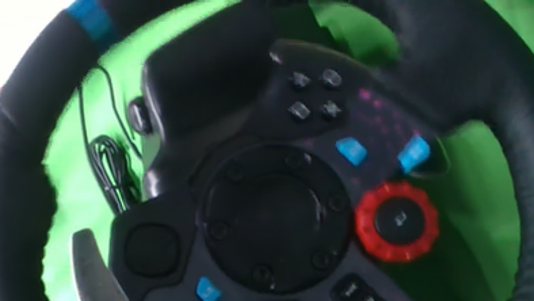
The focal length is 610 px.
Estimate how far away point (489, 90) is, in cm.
27.3
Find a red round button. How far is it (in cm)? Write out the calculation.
Position in the image: (396, 212)
Edge pixels: (378, 189), (416, 258)
Size in pixels = sqrt((416 - 378)^2 + (258 - 189)^2) = 79 px
True size ≈ 3.5 cm
Distance = focal length * true size / size in pixels = 610 * 3.5 / 79 = 27.0 cm
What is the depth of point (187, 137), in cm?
34.7
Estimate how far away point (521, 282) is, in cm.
27.0
